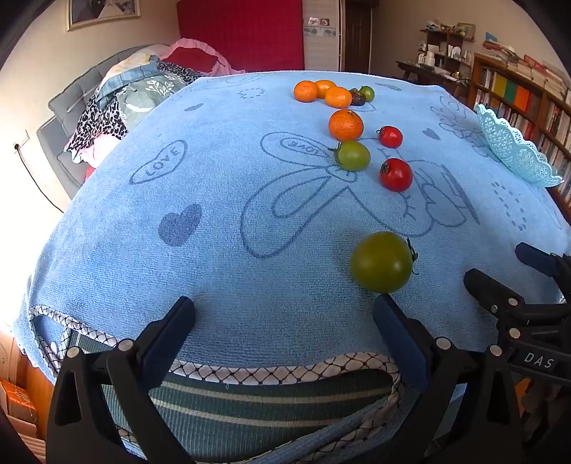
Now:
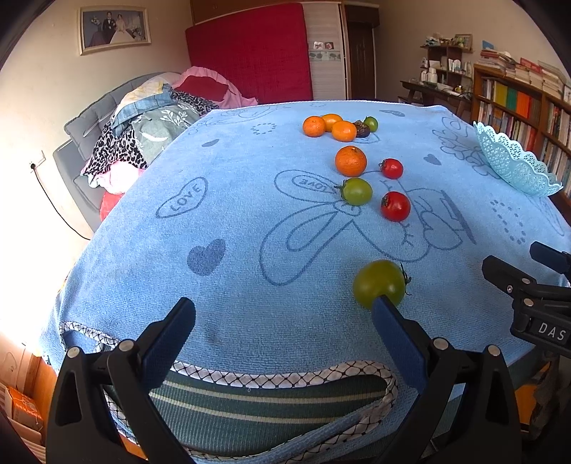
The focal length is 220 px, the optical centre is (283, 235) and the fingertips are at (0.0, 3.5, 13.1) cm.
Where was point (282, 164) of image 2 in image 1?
[269, 126]
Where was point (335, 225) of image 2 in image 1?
[328, 191]
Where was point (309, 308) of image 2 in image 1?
[299, 286]
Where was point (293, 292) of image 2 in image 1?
[278, 266]
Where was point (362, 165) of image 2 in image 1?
[358, 129]
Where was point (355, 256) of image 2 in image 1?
[352, 226]
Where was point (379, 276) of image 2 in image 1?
[383, 250]
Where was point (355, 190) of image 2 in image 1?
[352, 154]
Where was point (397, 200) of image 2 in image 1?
[399, 167]
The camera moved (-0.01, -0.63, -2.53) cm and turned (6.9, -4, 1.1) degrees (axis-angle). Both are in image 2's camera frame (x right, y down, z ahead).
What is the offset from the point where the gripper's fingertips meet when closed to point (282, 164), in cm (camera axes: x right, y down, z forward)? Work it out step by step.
In image 1: (269, 126)
Lens distortion: small
Without the rotation = (269, 126) rotated by (-6.9, 4, -1.1) degrees = (283, 158)
Parallax in y = 158 - 164 = -6 px, too small to triangulate
Depth by eye ≈ 27.9 cm
Right of the camera ≈ -0.2 cm
Down from the camera ≈ -9.4 cm
From the fingertips = (right, down, depth) - fingertips = (-0.2, -9.4, 27.9) - (0.0, 3.5, 13.1) = (-0.2, -12.9, 14.8) cm
Is that point where the fingertips would close? no
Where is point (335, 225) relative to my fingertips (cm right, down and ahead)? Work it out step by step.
In image 1: (328, 191)
Lens distortion: small
Without the rotation = (328, 191) rotated by (-6.9, 4, -1.1) degrees = (343, 217)
Parallax in x = 343 - 335 = 8 px, too small to triangulate
Depth by eye ≈ 19.4 cm
Right of the camera = (x - centre x) * depth / focal length = (335 - 283) * 19.4 / 220 = 4.6 cm
Down from the camera = (y - centre y) * depth / focal length = (225 - 235) * 19.4 / 220 = -0.9 cm
From the fingertips = (right, down, depth) - fingertips = (4.6, -0.9, 19.4) - (0.0, 3.5, 13.1) = (4.6, -4.4, 6.3) cm
Is that point where the fingertips would close? no
